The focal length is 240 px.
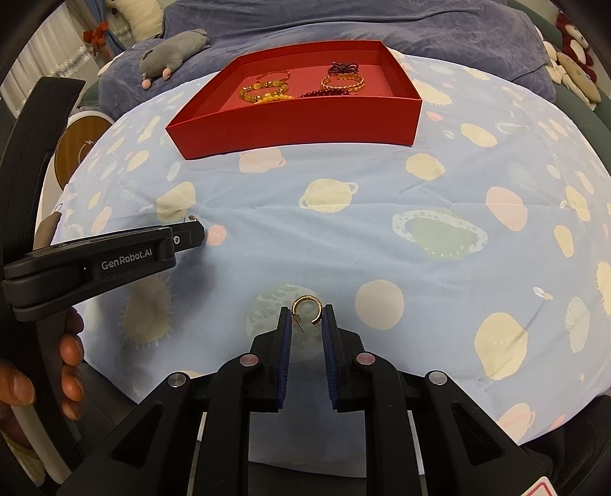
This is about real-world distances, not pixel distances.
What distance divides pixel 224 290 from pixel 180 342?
0.050 metres

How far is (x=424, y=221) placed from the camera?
15.0 cm

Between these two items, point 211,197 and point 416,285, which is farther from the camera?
point 211,197

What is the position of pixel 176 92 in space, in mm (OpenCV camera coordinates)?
(-308, -389, 394)

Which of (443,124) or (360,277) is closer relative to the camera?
(360,277)

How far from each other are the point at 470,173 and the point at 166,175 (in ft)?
1.015

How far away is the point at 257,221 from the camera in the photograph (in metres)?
0.171

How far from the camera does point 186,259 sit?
6.63 inches

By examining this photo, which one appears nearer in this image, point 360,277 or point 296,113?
point 360,277

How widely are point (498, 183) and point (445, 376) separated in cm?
18.8

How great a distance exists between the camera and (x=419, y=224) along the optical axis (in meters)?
0.149

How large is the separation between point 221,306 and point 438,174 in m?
0.194

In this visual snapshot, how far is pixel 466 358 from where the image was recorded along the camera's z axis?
10.6 centimetres

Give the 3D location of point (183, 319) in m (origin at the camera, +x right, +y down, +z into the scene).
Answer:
(-0.087, 0.044, 0.146)

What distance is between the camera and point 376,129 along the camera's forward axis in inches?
6.87

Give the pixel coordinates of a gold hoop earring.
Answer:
(307,310)

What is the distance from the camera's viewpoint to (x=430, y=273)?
13.4 cm

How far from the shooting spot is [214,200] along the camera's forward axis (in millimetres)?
190
